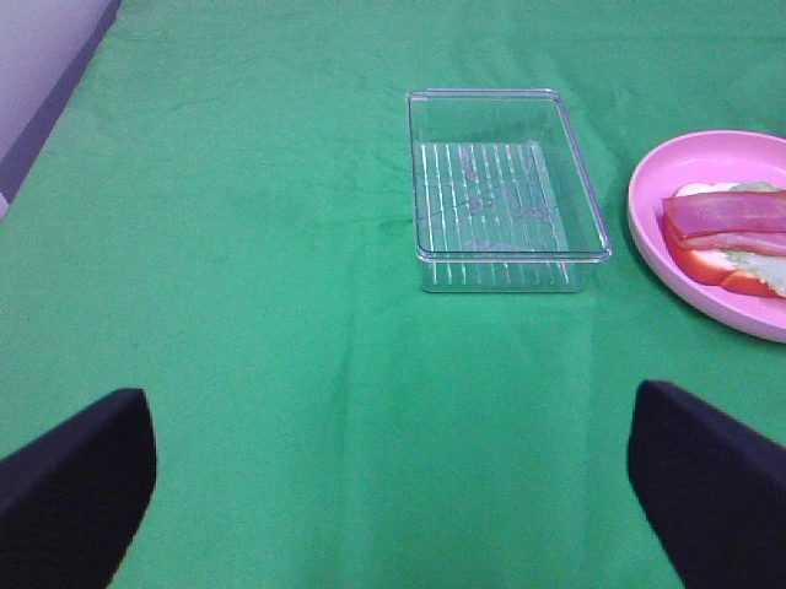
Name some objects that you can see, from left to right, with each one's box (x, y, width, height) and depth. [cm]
1. clear plastic container: [408, 90, 204, 202]; 51.0 cm
2. pink plate: [628, 130, 158, 212]; 52.6 cm
3. bacon strip: [663, 190, 123, 51]; 46.7 cm
4. bacon strip: [677, 232, 109, 24]; 44.2 cm
5. lettuce leaf: [723, 182, 63, 115]; 43.5 cm

